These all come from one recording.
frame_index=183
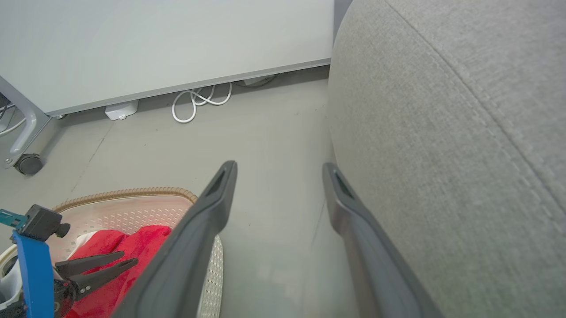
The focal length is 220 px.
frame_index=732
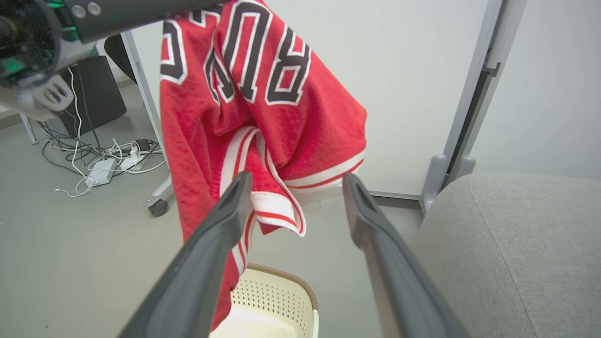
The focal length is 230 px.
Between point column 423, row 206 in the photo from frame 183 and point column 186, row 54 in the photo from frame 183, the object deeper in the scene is point column 186, row 54 in the photo from frame 183.
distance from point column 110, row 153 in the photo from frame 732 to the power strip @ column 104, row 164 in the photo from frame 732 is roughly 11.9 centimeters
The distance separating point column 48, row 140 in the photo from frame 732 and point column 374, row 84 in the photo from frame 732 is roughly 205.7 centimeters.
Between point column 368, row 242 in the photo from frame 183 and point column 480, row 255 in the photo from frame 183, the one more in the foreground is point column 368, row 242 in the photo from frame 183.
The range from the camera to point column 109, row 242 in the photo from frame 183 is 36.2 centimeters.
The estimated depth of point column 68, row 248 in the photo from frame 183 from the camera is 34.7 centimeters.
